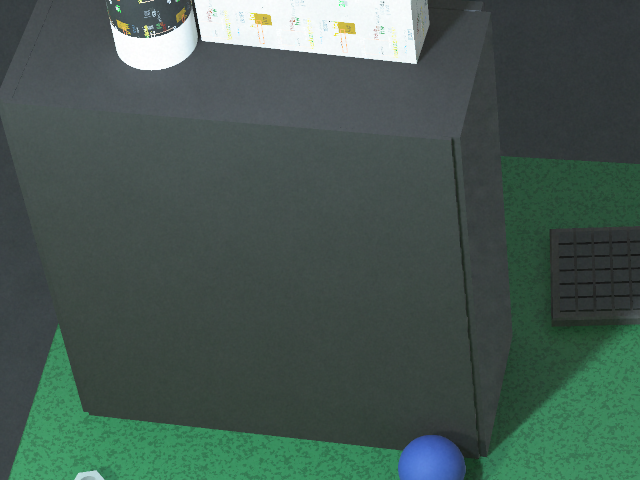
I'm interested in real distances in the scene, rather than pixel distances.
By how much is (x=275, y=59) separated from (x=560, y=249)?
0.530 m

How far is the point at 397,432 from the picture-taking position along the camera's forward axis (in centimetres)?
243.8

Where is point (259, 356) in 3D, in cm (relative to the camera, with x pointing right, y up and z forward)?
(-6.0, -11.5, 239.3)

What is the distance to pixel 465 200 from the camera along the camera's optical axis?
216.3 cm

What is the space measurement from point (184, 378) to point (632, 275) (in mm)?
492

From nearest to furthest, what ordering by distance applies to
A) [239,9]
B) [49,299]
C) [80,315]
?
[239,9] → [80,315] → [49,299]

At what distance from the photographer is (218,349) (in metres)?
2.399

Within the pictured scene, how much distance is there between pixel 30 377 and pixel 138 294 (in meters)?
1.165

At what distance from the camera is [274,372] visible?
2.407 meters

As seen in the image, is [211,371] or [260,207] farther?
[211,371]

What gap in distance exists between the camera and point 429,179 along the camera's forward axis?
214.6 cm

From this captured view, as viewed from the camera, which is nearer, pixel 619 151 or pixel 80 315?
pixel 80 315

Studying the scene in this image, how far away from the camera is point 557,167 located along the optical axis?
106.36 inches

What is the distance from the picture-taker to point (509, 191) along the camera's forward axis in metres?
2.685

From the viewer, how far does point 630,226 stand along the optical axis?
2613 millimetres

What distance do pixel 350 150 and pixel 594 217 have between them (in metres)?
0.577

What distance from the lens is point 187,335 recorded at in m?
2.393

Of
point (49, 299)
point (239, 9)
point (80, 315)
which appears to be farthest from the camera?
point (49, 299)

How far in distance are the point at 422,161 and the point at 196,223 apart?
0.817 feet

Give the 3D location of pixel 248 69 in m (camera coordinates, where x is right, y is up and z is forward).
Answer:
(-0.065, 0.154, 2.189)

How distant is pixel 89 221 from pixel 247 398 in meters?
0.278

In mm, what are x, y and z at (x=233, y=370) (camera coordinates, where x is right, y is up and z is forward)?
(-86, -130, 2419)
